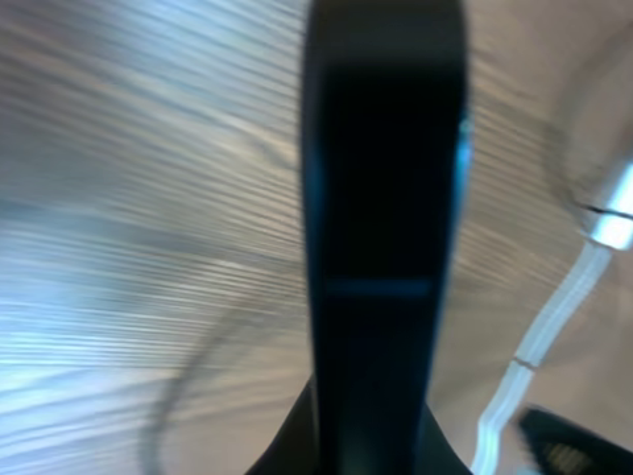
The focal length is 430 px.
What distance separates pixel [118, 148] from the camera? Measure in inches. 8.3 in or so.
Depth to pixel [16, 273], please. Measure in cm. About 21.3 cm.
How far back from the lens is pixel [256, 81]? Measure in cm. It's 23.1 cm away.
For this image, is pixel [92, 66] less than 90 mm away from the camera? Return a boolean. false
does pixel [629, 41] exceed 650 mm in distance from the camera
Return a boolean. false
